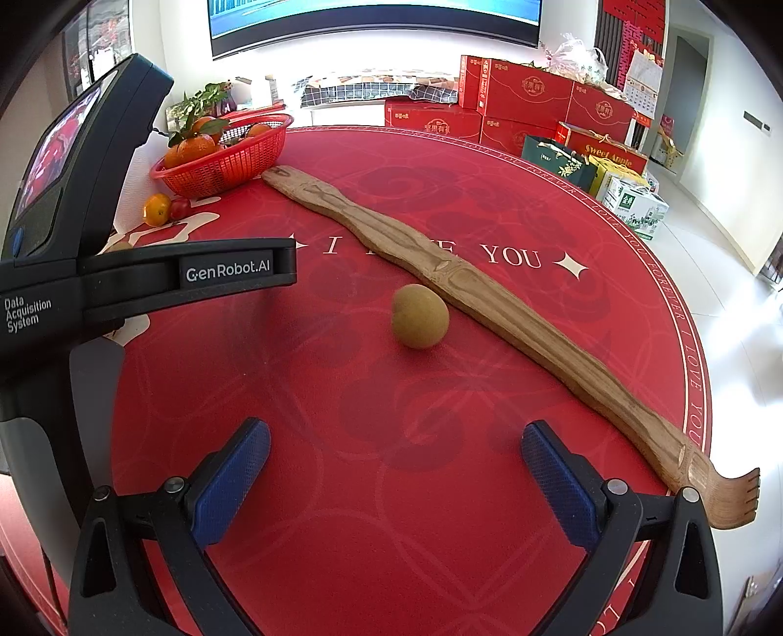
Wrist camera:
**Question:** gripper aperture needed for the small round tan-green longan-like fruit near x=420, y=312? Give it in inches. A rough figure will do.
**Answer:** About 1 in.

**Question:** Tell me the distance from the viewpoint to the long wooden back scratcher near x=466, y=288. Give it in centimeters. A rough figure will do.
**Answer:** 15 cm or so.

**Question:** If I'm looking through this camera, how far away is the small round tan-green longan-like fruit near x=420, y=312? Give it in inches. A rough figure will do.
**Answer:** About 5 in from the camera.

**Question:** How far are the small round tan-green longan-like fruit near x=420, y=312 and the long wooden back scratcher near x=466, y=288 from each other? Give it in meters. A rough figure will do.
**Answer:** Around 0.04 m.

